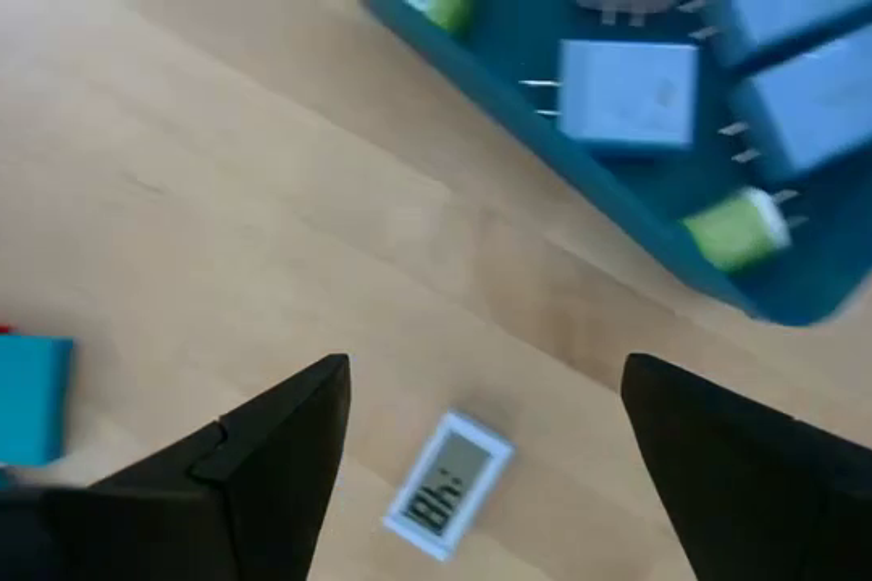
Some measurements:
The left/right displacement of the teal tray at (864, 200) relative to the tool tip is 0.17 m right.
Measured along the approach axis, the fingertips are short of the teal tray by 0.13 m.
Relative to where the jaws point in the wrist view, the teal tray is 0.01 m up.
